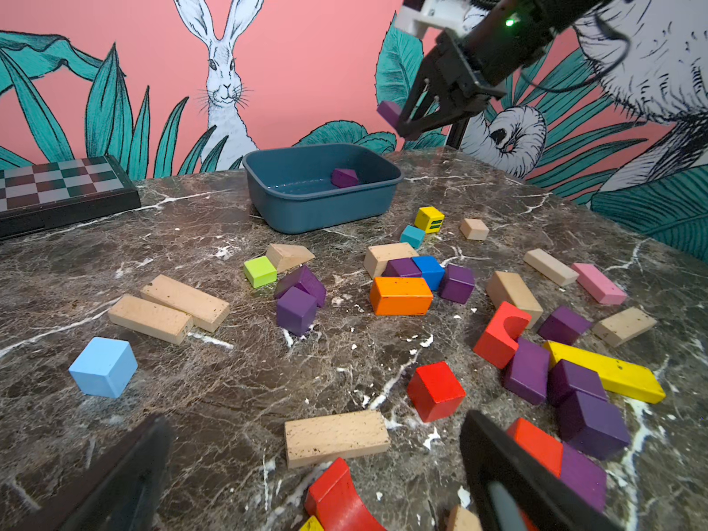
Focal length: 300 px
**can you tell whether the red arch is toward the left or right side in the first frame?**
Right

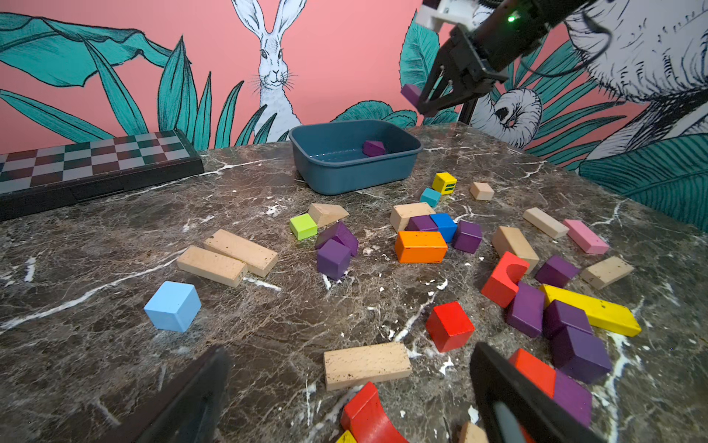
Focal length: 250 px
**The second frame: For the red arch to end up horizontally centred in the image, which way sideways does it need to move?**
Left

